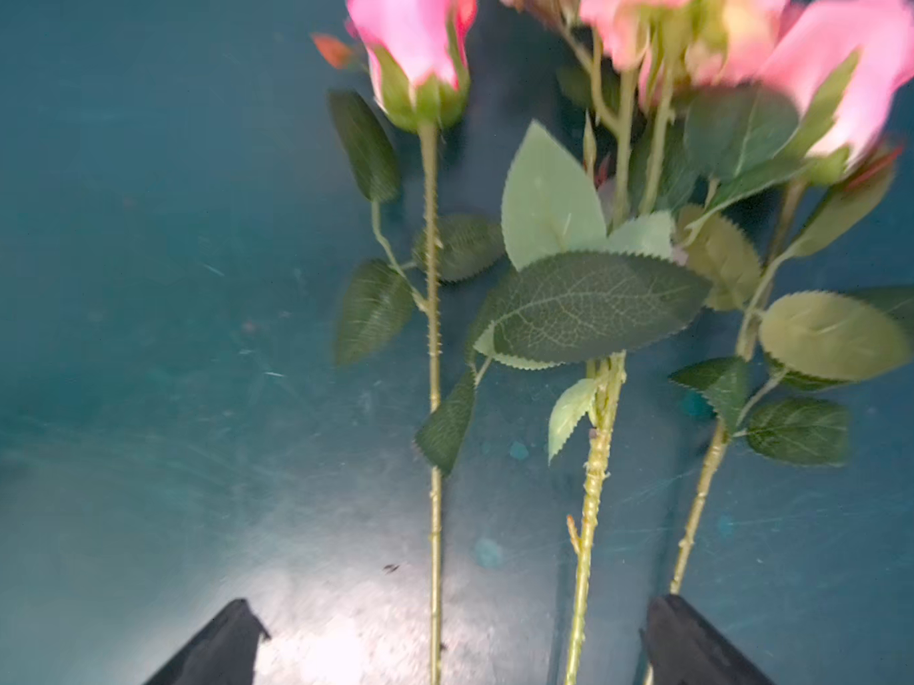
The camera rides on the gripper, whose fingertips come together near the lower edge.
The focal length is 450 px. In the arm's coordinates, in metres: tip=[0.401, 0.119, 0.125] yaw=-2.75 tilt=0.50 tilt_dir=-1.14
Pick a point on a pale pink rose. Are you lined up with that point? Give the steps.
Pale pink rose: at (881, 28)
Spot straight below the gripper: (449, 510)
Offset right in the picture ≈ 0.146 m
Offset up in the picture ≈ 0.166 m
Picture right, in the arm's axes = (cos(yaw), sin(yaw)) = (cos(-2.75), sin(-2.75)) = (-0.924, -0.382)
Picture up, in the arm's axes = (-sin(yaw), cos(yaw)) = (0.382, -0.924)
Move = offset right × picture right + offset up × picture up = 0.146 × (-0.924, -0.382) + 0.166 × (0.382, -0.924) = (-0.071, -0.209) m
Target = tip + move = (0.401, 0.119) + (-0.071, -0.209) = (0.330, -0.090) m
Length of the move = √((-0.071)² + (-0.209)²) = 0.221 m
Lined up (within 0.02 m)? 0.221 ≥ 0.02, so no
